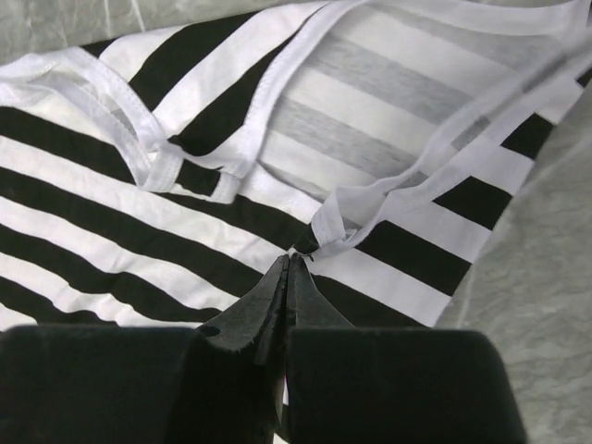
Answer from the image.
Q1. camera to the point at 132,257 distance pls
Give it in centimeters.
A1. 22.7 cm

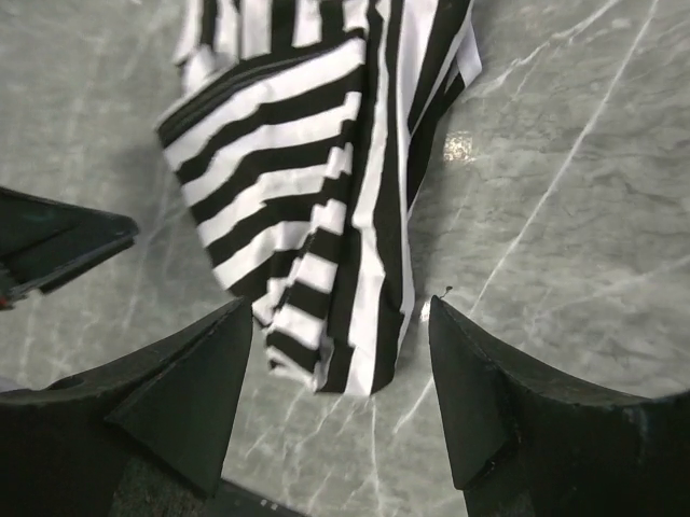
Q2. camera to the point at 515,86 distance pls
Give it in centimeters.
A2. 25.6 cm

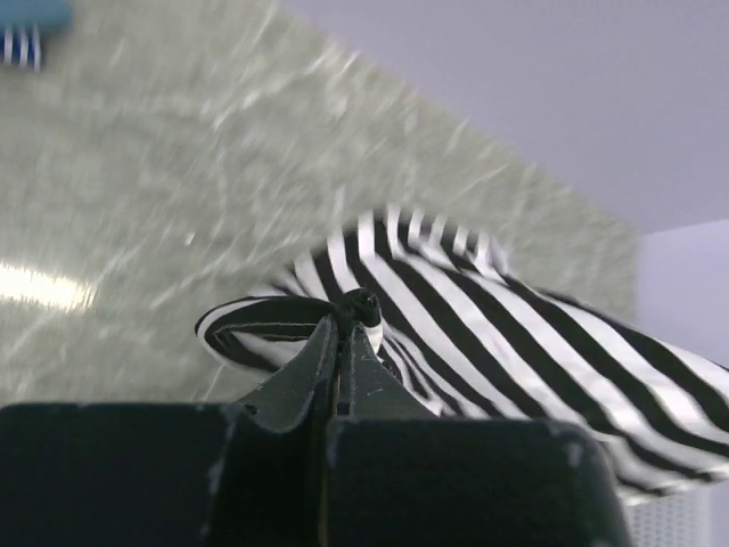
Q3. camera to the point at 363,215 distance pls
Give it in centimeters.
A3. 50.1 cm

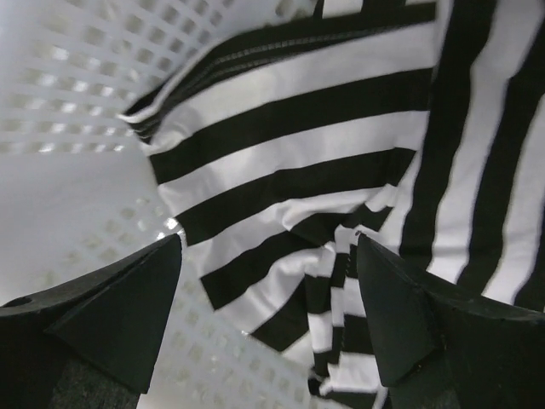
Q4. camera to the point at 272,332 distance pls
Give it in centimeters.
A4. 17.6 cm

